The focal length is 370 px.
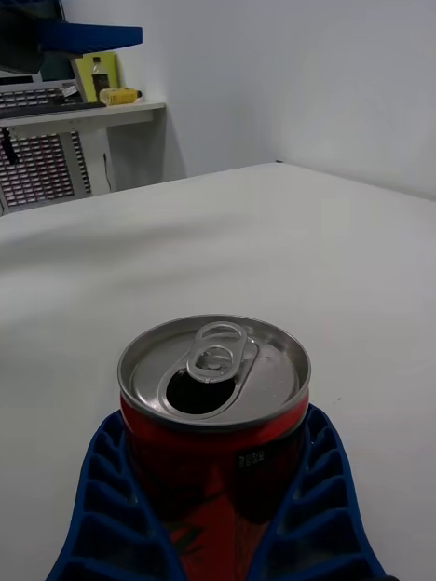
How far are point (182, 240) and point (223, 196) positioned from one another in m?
0.192

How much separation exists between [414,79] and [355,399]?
1.701 feet

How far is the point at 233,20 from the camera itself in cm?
87.0

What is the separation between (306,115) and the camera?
0.745 meters

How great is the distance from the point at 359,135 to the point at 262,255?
378 mm

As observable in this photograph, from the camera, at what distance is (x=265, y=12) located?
2.505ft

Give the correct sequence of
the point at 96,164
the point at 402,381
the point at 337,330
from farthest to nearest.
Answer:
the point at 96,164 → the point at 337,330 → the point at 402,381

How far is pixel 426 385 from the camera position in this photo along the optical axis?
0.232 metres

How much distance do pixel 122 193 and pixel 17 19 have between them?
0.396 meters

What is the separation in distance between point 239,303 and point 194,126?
106.7 cm

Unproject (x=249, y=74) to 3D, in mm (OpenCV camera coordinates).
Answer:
(75, -519, 876)

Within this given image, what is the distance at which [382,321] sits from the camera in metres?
0.293

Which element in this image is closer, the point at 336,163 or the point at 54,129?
the point at 336,163

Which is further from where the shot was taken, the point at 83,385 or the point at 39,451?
the point at 83,385

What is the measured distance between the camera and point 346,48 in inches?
24.17

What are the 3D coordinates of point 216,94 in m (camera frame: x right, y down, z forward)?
(-0.004, -0.559, 1.037)

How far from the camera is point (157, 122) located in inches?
60.75

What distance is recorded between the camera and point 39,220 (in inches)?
23.41

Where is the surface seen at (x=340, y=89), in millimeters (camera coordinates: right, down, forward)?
(217, -357, 647)

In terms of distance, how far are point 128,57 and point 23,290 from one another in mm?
1667

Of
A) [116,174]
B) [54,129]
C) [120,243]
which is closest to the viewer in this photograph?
[120,243]

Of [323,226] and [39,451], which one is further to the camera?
[323,226]

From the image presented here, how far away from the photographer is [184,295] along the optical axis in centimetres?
35.2
